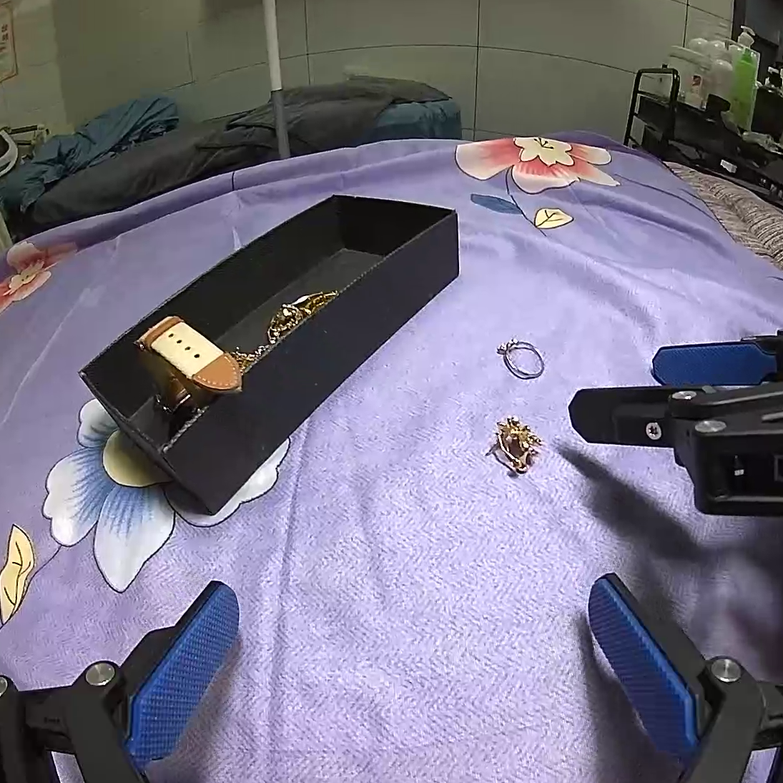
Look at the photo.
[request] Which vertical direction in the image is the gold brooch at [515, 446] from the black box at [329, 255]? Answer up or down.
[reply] down
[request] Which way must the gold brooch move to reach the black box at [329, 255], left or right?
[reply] left
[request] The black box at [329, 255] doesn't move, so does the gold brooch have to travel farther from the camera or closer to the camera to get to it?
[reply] farther
